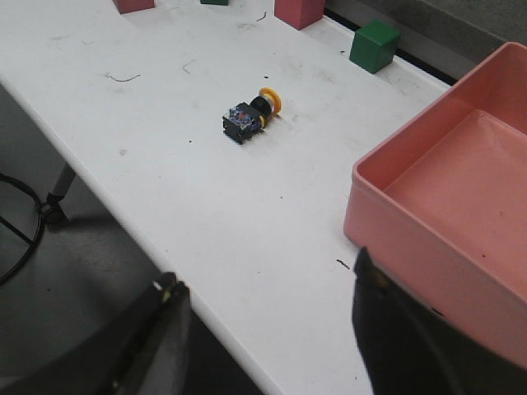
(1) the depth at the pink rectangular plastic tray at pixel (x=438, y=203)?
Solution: 45.9cm.
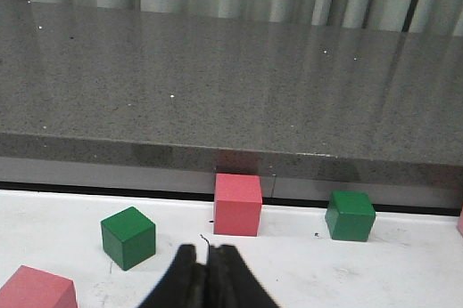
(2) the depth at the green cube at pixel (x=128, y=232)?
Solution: 51.1cm.
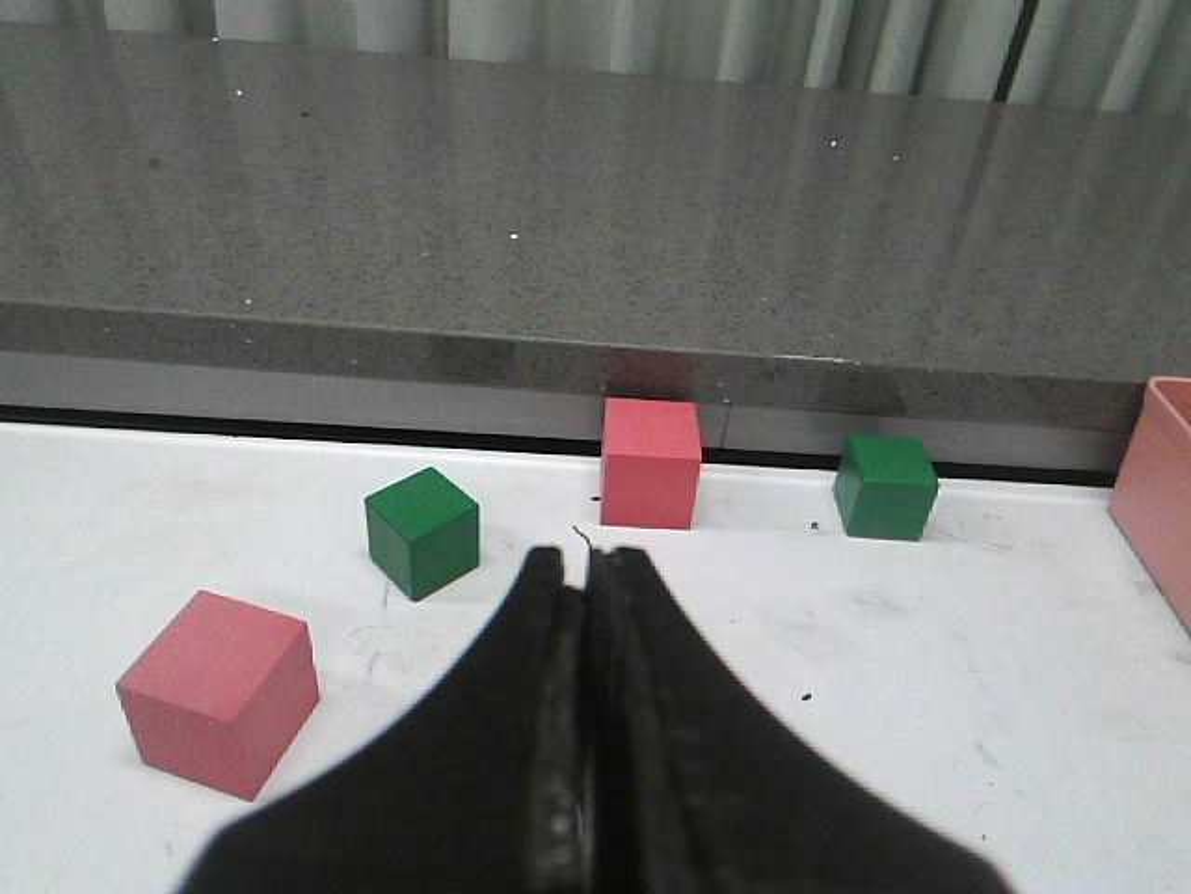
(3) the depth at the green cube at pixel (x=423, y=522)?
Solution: 51.2cm.
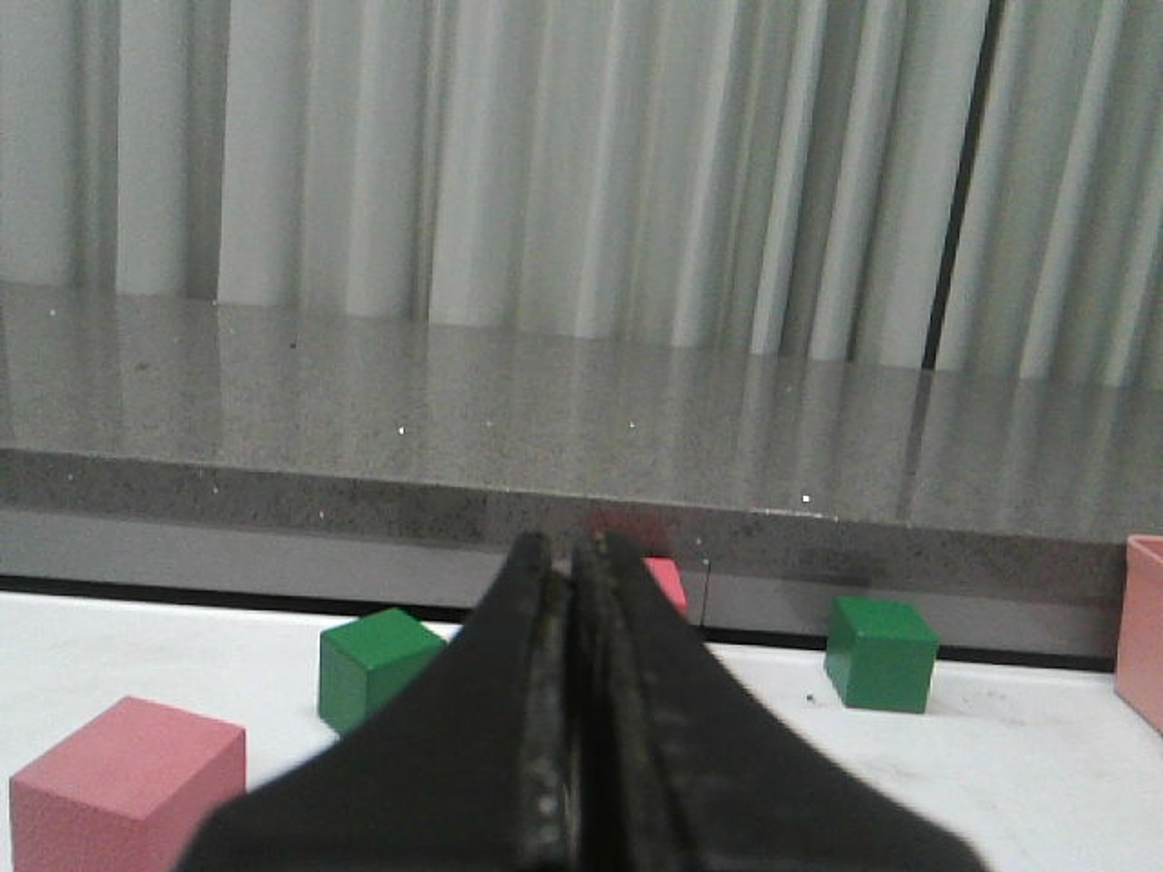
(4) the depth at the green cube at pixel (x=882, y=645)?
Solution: 52.5cm.
